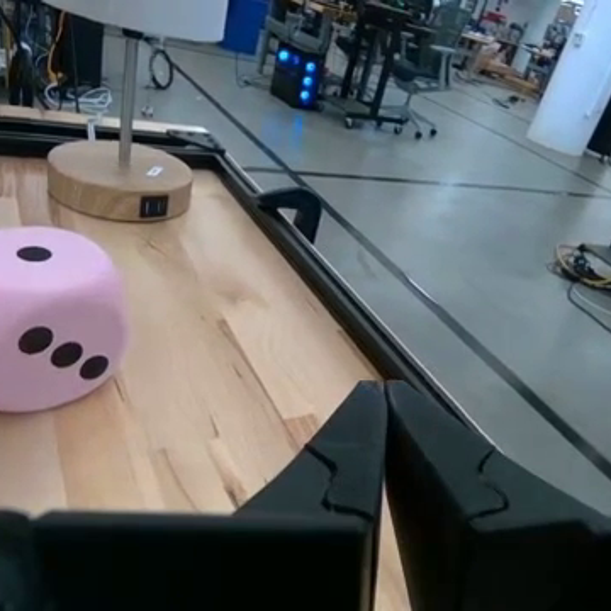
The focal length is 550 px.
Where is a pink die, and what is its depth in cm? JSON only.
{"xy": [29, 282], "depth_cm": 27.4}
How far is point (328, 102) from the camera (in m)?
4.92
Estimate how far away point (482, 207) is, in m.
3.78
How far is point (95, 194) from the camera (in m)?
0.51
